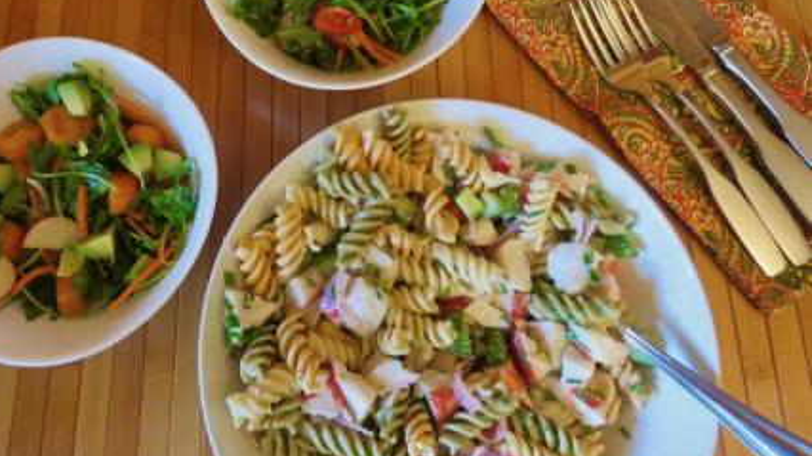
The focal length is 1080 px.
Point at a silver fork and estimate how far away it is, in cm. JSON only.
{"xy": [639, 75], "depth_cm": 55.9}
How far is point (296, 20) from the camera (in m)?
0.545
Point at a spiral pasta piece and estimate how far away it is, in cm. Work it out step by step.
Pixel: (570, 308)
Edge pixels: (530, 298), (618, 317)
Size in pixels = √((618 − 530)² + (317 − 298)²) = 90 px
Physical size ≈ 4.2 cm
Distance from the camera = focal length × physical size ÷ size in pixels = 1080 × 4.2 ÷ 90 = 50.4 cm
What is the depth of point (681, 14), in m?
0.571
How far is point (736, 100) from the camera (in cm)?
55.7
